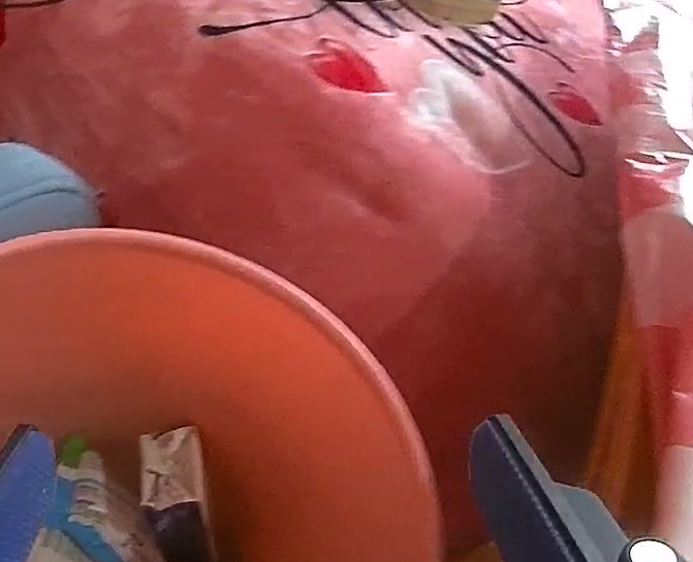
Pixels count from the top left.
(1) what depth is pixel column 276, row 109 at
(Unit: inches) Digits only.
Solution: 13.7
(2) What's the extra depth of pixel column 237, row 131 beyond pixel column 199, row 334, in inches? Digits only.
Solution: 3.9
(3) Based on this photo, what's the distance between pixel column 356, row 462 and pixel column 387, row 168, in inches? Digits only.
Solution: 6.4
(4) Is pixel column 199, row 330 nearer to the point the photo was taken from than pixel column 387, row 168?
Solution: yep
